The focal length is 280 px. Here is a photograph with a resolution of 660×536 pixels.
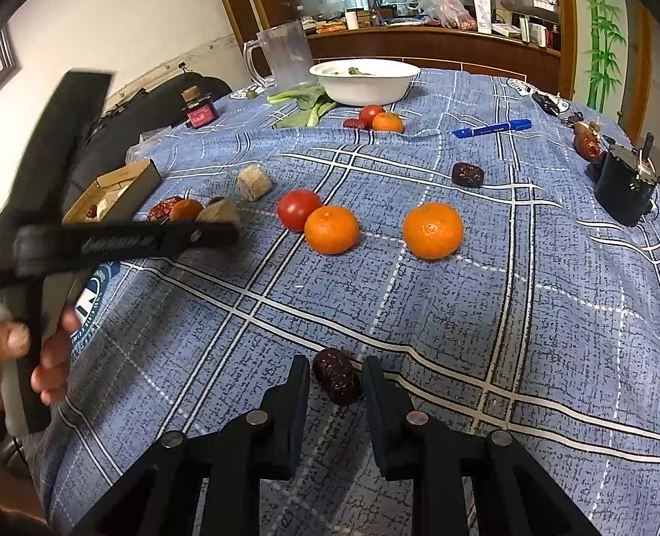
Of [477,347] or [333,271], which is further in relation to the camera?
[333,271]

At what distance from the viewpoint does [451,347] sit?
127mm

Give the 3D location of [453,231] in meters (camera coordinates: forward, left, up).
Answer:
(0.142, -0.067, 0.021)

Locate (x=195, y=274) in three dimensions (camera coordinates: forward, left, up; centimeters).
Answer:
(20.0, 10.4, -0.4)

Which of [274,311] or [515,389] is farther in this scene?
[274,311]

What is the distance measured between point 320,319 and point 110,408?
0.169 meters

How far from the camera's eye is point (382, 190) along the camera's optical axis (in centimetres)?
21.3

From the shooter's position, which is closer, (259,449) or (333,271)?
(259,449)

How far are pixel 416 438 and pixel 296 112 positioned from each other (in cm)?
43.3

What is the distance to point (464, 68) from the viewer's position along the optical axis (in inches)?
24.56

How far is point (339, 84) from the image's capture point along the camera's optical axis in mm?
305

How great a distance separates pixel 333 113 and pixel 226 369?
338 mm

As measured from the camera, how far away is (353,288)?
0.528ft

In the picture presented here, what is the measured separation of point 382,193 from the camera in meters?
0.210

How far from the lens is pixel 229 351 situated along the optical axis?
5.96 inches

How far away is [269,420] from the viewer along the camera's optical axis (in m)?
0.072

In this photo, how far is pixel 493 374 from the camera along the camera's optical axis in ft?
0.365

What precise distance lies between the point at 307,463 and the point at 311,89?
0.485m

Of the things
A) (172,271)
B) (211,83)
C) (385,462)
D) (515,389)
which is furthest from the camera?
(211,83)

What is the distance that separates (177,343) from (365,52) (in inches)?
41.31

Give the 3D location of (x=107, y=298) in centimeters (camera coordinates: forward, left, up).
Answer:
(21.3, 21.8, -2.4)

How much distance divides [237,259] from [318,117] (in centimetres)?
24.3

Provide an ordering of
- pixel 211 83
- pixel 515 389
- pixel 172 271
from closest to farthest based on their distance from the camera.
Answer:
1. pixel 515 389
2. pixel 172 271
3. pixel 211 83
